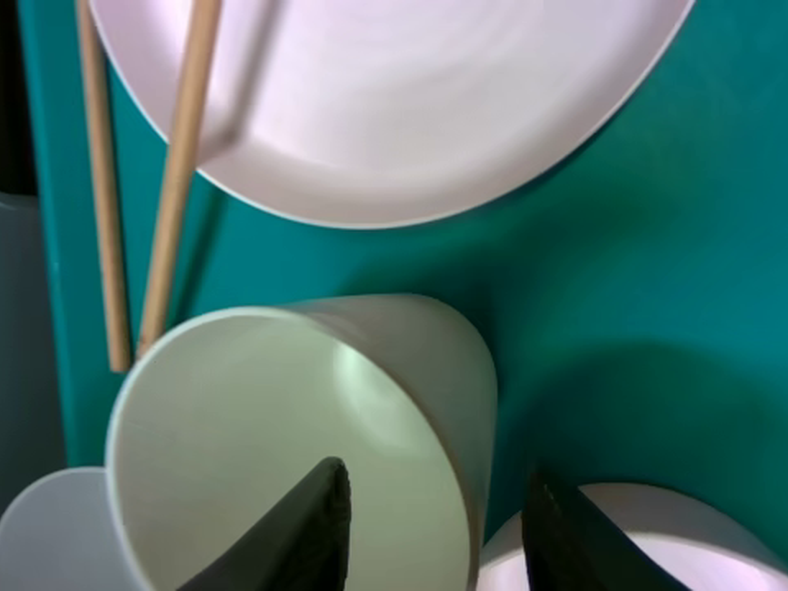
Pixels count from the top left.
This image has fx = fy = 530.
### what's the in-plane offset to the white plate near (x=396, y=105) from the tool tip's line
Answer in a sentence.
You'd go 1.2 centimeters to the left and 5.6 centimeters up.

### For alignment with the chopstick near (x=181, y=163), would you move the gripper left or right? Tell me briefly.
Left, I think.

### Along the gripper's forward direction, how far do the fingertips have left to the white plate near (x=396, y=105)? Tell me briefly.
10.0 centimeters along the approach axis.

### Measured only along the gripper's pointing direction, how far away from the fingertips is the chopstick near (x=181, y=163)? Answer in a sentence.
That'd be 8.8 centimeters.

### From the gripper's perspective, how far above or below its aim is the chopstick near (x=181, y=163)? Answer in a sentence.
Jog 4.1 centimeters up.

